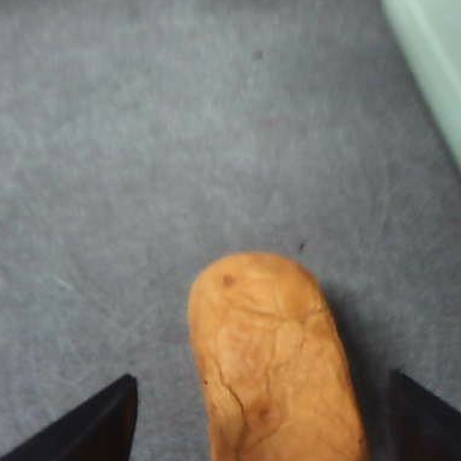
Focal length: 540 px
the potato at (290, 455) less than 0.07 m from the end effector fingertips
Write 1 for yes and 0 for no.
1
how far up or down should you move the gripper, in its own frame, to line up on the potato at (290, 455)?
down by 0.031 m
